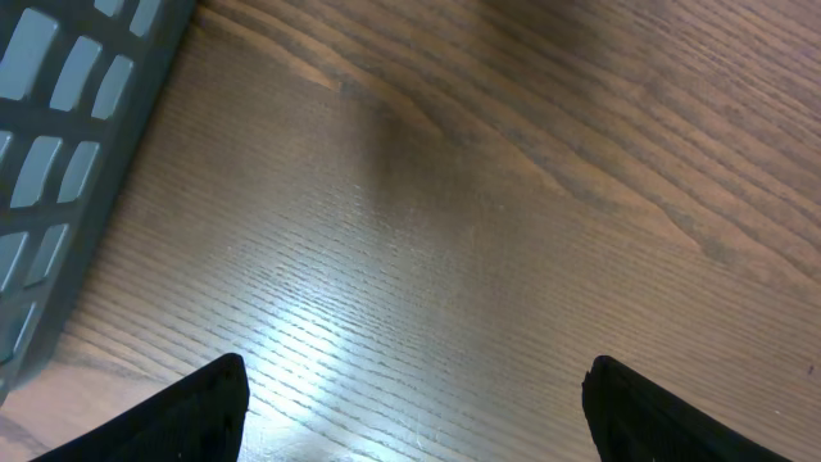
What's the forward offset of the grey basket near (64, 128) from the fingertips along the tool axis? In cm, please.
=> 7.6 centimeters
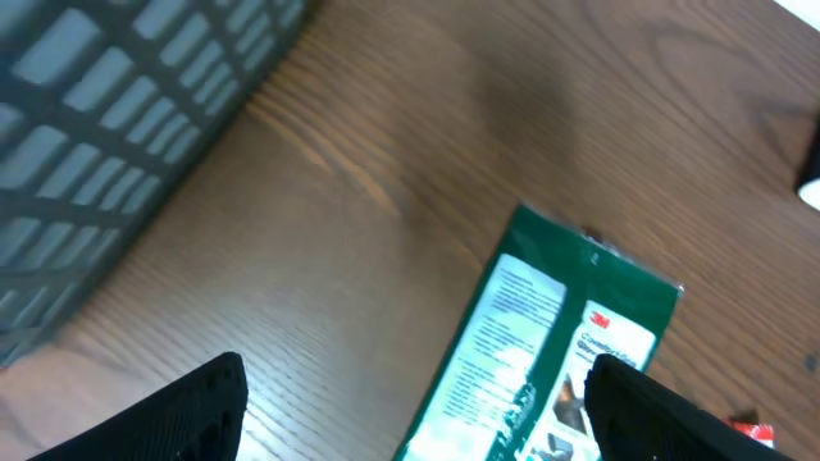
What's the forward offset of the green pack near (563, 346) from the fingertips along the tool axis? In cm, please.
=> 15.4 centimeters
